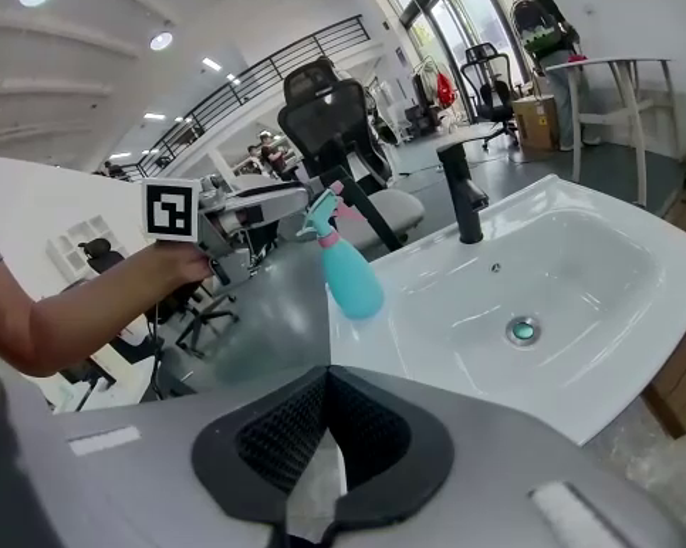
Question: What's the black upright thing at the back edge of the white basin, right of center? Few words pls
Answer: A black faucet

Question: Compare the depth of point x=227, y=122 and the teal plastic spray bottle at x=352, y=276. Which is farther?
Answer: Point x=227, y=122

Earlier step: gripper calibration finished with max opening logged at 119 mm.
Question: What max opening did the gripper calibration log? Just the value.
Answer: 119 mm

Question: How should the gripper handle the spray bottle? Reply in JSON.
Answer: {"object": "spray bottle", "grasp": "around the body, below the trigger", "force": "gentle, avoid squeezing the plastic", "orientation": "keep upright", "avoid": "pressing the trigger"}

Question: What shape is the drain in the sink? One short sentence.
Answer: The drain is round.

